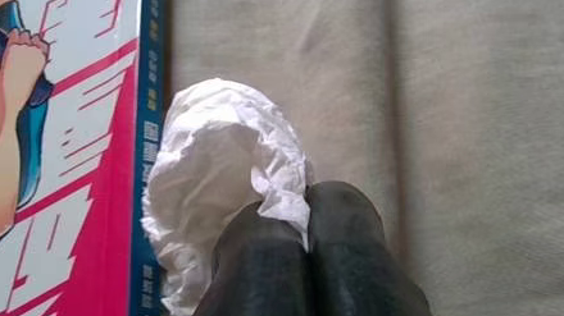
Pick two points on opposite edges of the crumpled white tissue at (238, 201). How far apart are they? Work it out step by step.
Real span ≈ 3.4 cm
Edges: (143, 222), (306, 188)
Span in pixels = √((306 - 143)² + (222 - 188)²) = 167 px
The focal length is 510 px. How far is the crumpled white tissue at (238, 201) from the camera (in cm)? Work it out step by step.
Depth = focal length × real span / span in pixels = 510 × 3.4 / 167 = 10.4 cm
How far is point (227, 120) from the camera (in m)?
0.103
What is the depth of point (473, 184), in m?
0.114
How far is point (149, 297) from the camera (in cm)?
10.1
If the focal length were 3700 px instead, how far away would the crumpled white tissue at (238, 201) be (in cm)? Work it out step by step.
Depth = focal length × real span / span in pixels = 3700 × 3.4 / 167 = 75.3 cm
